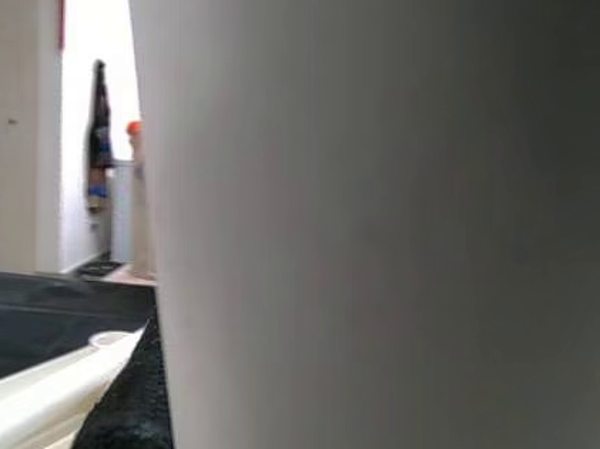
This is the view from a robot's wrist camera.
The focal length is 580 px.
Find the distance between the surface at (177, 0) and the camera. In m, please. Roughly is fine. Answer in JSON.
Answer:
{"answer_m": 0.05}
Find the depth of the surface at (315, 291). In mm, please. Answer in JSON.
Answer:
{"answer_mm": 53}
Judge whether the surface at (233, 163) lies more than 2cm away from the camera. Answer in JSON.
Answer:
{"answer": true}
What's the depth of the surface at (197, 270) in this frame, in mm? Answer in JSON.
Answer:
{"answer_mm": 58}
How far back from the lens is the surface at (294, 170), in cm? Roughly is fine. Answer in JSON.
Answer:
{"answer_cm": 5}
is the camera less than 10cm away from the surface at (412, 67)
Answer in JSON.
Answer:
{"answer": true}
